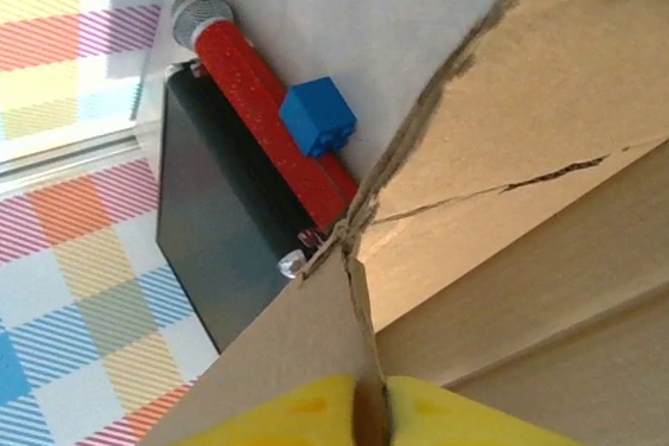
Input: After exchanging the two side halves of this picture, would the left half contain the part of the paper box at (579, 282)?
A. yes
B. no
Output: A. yes
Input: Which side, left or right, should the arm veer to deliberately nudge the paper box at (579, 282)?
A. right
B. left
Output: A. right
